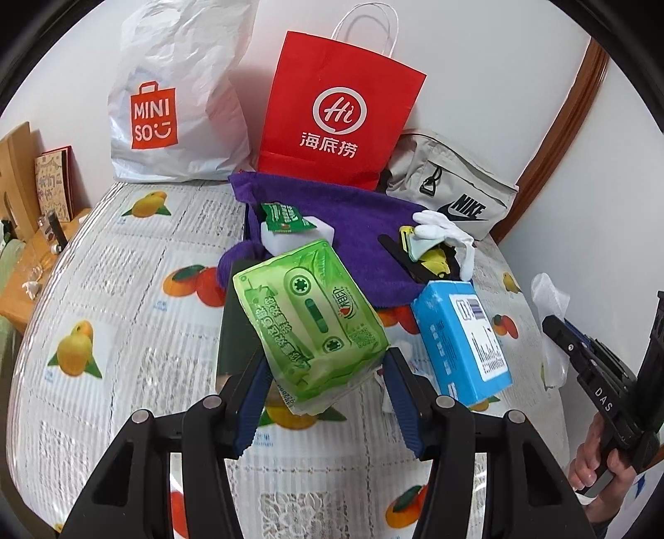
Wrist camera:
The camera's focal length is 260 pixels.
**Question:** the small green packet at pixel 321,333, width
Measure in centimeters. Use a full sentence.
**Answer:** The true width of the small green packet at pixel 321,333 is 5.2 cm.

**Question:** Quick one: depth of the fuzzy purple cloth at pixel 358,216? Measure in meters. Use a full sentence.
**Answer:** From the viewpoint of this photo, the fuzzy purple cloth at pixel 358,216 is 0.426 m away.

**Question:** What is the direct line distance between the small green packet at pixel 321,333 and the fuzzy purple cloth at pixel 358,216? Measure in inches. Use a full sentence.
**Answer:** The segment joining the small green packet at pixel 321,333 and the fuzzy purple cloth at pixel 358,216 has a length of 13.8 in.

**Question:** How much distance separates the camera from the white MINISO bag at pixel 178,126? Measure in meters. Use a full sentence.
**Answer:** The distance from the camera to the white MINISO bag at pixel 178,126 is 0.249 m.

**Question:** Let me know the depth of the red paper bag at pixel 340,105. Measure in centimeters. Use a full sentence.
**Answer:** The z-distance from the camera to the red paper bag at pixel 340,105 is 32.6 cm.

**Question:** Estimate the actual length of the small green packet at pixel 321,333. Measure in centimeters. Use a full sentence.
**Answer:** Based on the photo, the length of the small green packet at pixel 321,333 is estimated at 7.5 cm.

